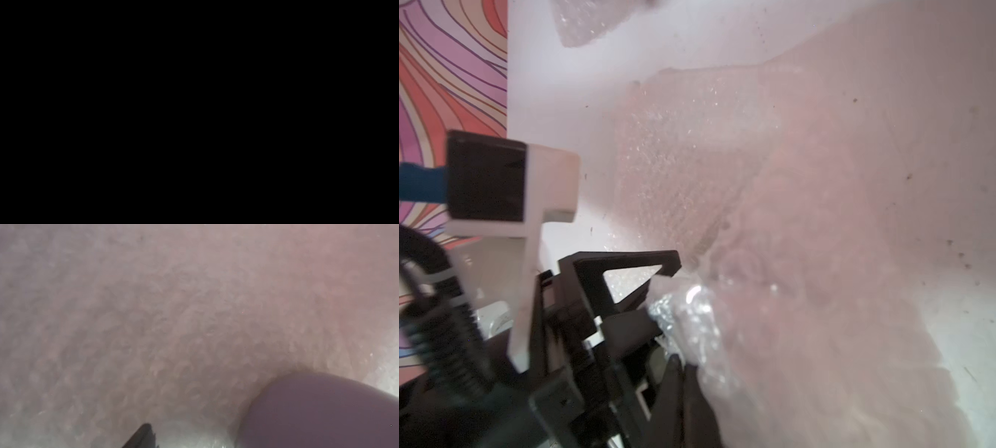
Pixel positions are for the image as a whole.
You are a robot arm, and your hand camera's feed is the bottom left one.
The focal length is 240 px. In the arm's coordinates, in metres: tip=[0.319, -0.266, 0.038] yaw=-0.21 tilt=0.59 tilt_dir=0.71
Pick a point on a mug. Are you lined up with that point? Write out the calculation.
Mug: at (353, 445)
Going straight down, the gripper lands at: (215, 415)
Offset right in the picture: about 0.033 m
Offset up in the picture: about 0.004 m
Picture right, in the arm's axes = (cos(yaw), sin(yaw)) = (cos(-0.21), sin(-0.21)) = (0.978, -0.208)
Picture up, in the arm's axes = (-sin(yaw), cos(yaw)) = (0.208, 0.978)
Move = offset right * picture right + offset up * picture up = 0.033 * (0.978, -0.208) + 0.004 * (0.208, 0.978) = (0.033, -0.003) m
New position = tip + move = (0.319, -0.266) + (0.033, -0.003) = (0.352, -0.269) m
Distance to move = sqrt(0.033^2 + (-0.003)^2) = 0.033 m
Lined up (within 0.02 m)? 0.033 >= 0.02, so no
